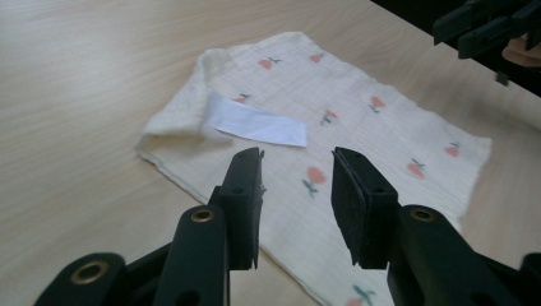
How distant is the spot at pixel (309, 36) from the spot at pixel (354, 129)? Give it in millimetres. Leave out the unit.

178

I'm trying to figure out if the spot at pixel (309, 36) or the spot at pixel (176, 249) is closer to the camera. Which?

spot at pixel (176, 249)

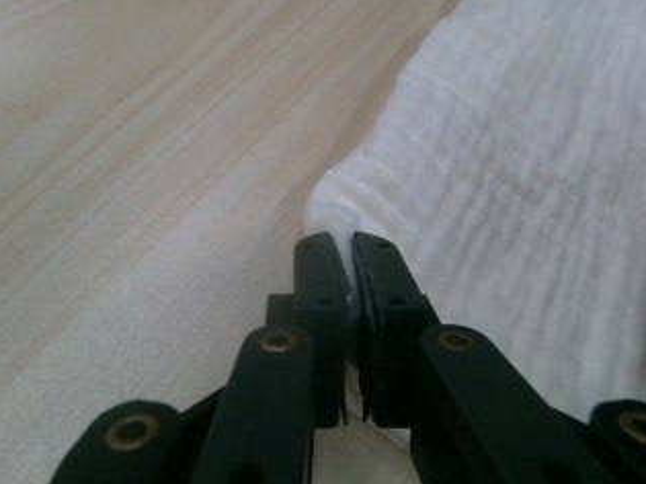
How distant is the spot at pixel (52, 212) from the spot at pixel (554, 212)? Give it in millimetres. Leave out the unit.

149

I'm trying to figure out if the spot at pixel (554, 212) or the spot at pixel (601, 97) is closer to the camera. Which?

spot at pixel (554, 212)

